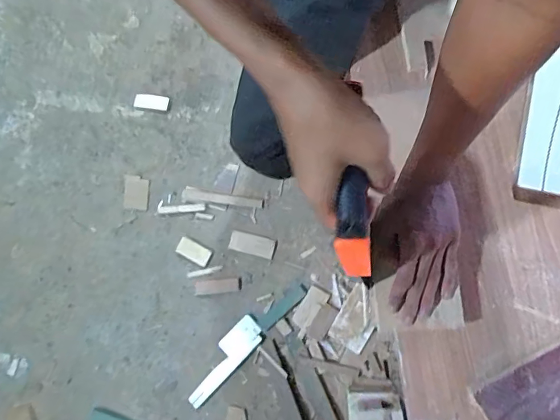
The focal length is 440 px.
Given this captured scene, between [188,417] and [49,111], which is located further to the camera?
[49,111]

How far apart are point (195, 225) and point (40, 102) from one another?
0.651 metres

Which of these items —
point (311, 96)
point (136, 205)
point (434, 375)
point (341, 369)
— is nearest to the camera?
point (311, 96)

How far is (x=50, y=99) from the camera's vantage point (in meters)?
1.407

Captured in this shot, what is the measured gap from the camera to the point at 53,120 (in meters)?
1.398

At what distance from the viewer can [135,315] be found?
4.306 feet

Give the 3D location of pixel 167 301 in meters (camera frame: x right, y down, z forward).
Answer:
(-0.329, 0.265, 1.309)

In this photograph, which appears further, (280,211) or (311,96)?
(280,211)

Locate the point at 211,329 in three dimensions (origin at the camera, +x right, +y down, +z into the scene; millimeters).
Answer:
(-194, 339, 1278)

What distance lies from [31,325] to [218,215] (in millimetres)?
631

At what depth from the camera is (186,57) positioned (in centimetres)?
138.9

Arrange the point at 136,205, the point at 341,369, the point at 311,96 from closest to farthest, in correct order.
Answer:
the point at 311,96 → the point at 341,369 → the point at 136,205

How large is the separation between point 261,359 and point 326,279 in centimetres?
28.9

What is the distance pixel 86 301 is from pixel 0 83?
2.519 feet

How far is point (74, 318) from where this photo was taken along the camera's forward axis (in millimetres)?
1321

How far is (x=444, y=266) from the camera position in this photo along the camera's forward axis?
1.632 ft

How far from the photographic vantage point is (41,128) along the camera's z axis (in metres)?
1.401

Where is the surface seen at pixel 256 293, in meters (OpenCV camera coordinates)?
(-0.067, 0.239, 1.286)

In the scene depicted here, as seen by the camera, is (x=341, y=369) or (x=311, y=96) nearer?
(x=311, y=96)

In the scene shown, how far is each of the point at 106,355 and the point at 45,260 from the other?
1.120 ft

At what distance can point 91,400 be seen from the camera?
1.300m

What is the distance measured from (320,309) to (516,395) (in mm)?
762

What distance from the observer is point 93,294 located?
4.349ft
